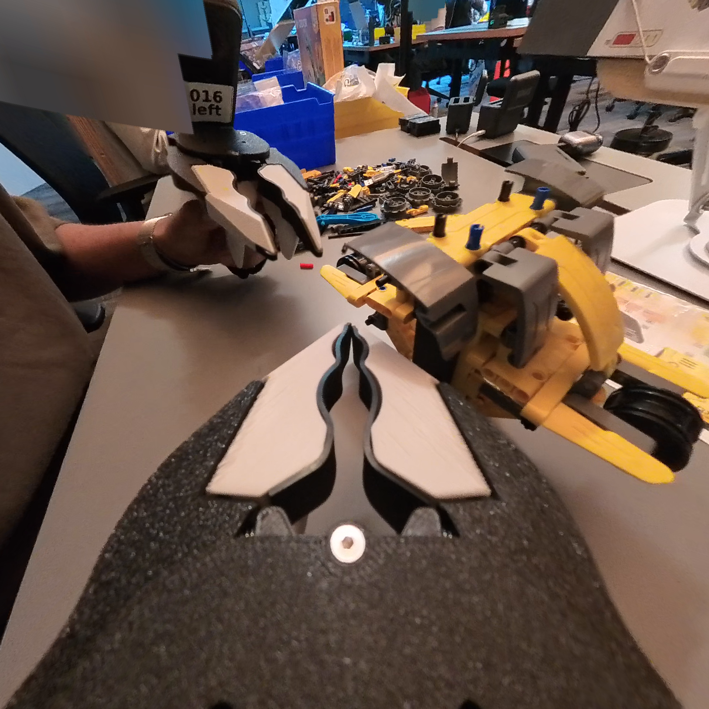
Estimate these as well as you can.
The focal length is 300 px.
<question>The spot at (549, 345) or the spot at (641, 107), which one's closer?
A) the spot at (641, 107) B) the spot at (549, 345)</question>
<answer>B) the spot at (549, 345)</answer>
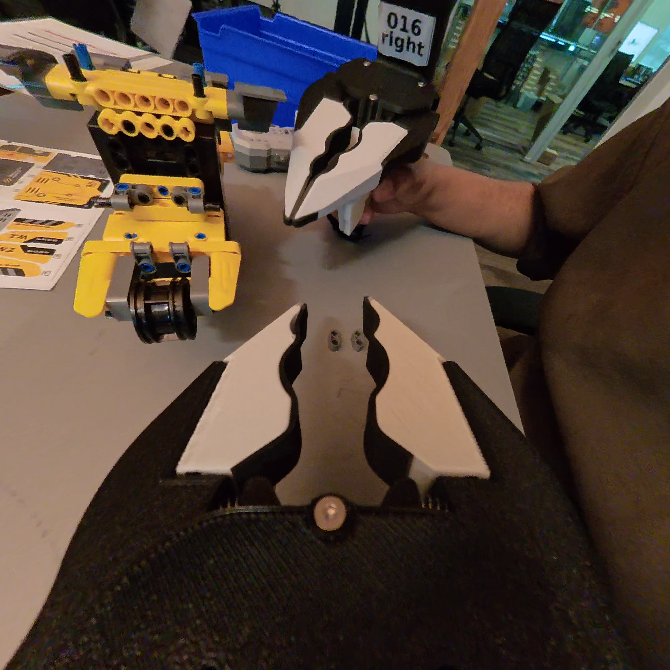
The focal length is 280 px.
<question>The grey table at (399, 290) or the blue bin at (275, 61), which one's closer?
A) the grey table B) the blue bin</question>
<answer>A) the grey table</answer>
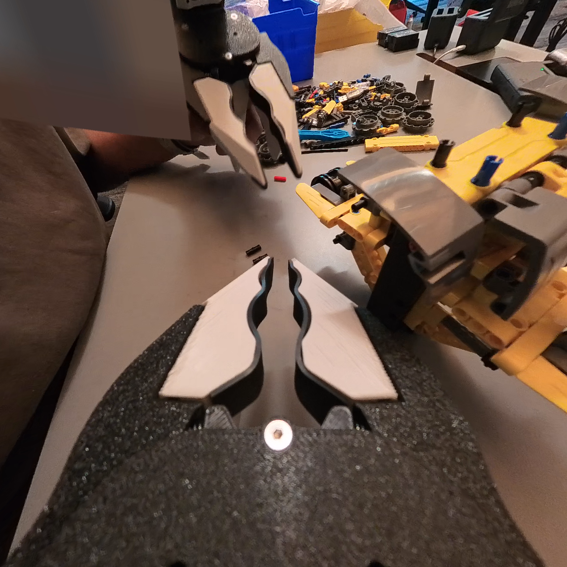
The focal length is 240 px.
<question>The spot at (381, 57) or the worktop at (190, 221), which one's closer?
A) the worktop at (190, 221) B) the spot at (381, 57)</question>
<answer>A) the worktop at (190, 221)</answer>
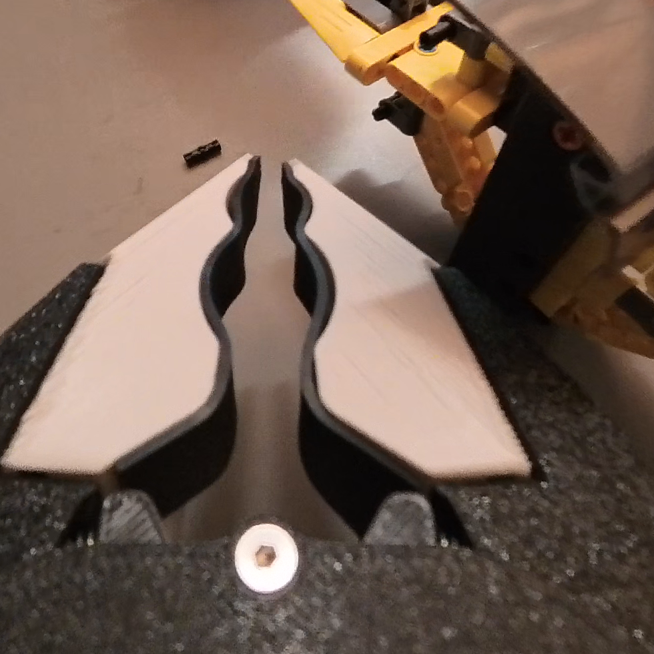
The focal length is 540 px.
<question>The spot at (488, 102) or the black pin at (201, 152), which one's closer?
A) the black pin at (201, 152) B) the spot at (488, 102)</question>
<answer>B) the spot at (488, 102)</answer>
